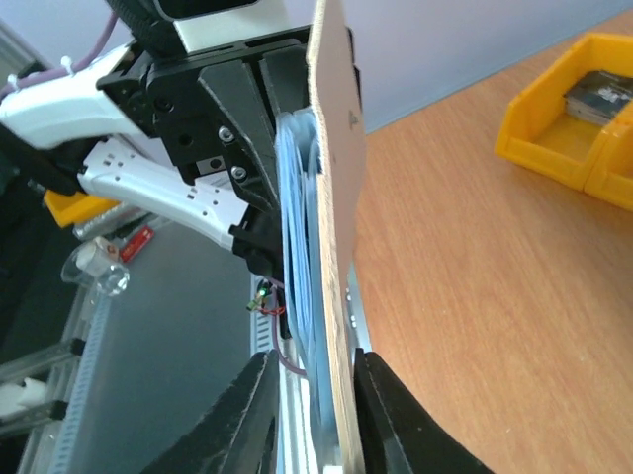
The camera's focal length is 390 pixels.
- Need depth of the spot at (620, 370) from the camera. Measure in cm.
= 34.6
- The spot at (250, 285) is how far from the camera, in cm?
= 61.6
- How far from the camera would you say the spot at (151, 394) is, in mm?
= 586
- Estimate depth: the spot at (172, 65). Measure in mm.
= 171
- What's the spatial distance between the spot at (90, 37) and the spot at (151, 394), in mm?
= 554
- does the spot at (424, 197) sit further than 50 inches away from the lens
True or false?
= false
